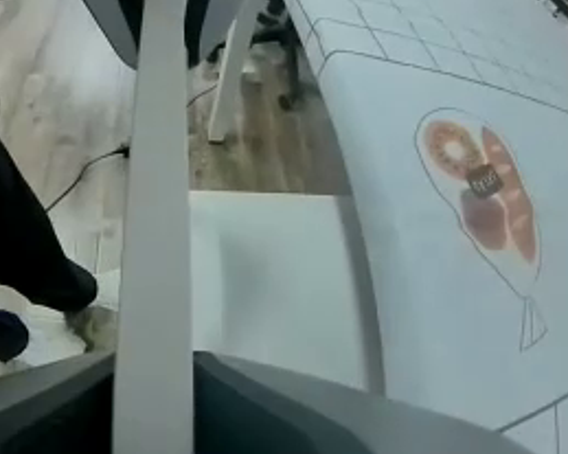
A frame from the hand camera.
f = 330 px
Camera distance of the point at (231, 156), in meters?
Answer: about 1.121 m
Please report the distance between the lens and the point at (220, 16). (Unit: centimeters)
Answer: about 14.9 cm
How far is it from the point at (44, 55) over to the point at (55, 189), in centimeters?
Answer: about 70.7 cm
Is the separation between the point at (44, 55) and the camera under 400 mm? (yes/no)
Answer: no
